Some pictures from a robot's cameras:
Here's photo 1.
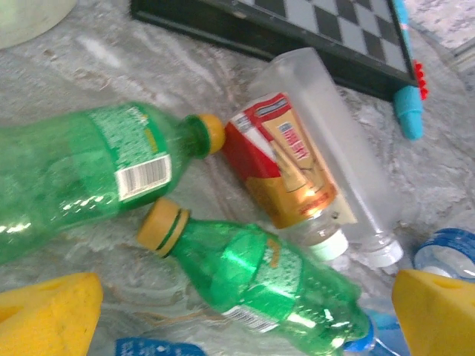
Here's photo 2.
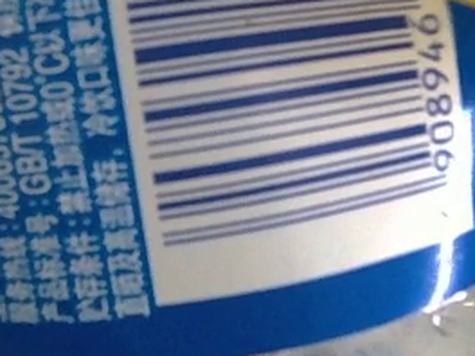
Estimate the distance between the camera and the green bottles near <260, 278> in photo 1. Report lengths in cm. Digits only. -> 16.2
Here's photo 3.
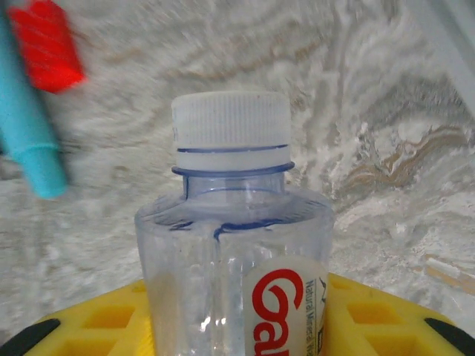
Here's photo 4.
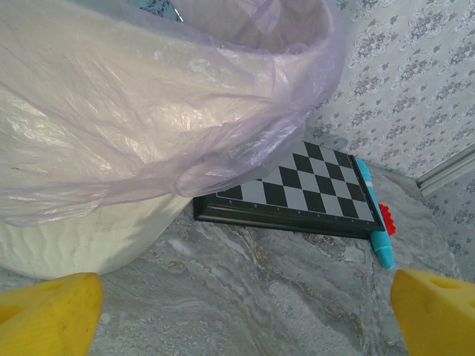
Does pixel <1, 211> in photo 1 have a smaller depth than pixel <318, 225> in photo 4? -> Yep
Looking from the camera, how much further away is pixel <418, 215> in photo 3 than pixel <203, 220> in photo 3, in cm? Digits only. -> 11.4
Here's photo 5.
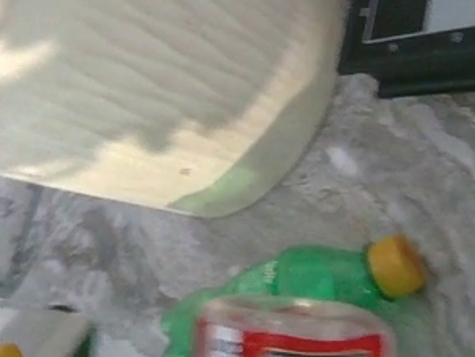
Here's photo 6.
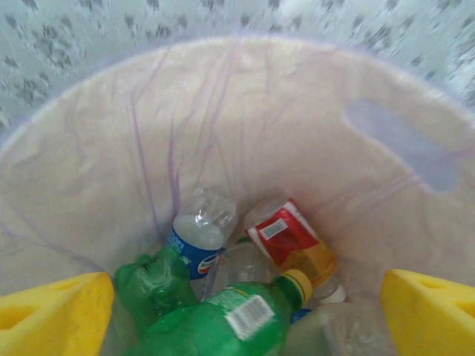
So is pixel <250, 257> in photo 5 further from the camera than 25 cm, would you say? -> Yep
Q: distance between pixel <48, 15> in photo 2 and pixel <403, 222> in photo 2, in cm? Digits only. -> 3.5
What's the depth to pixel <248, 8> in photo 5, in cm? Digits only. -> 36.3
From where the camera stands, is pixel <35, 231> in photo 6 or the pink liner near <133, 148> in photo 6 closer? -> pixel <35, 231> in photo 6
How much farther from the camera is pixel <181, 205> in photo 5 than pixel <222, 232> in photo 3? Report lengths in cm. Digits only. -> 37.8
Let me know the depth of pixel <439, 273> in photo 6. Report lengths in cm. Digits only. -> 18.9
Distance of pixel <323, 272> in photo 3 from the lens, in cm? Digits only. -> 6.9
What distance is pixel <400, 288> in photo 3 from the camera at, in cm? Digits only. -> 18.3
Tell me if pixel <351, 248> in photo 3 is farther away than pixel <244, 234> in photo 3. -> Yep
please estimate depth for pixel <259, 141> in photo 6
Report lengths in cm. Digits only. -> 27.1
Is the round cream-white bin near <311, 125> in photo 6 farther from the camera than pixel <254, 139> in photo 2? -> Yep
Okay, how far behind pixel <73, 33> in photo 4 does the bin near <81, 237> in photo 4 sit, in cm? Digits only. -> 12.8
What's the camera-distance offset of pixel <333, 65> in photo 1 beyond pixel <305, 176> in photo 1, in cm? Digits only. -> 12.0
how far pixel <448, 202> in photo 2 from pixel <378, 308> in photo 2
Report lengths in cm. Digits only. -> 1.2
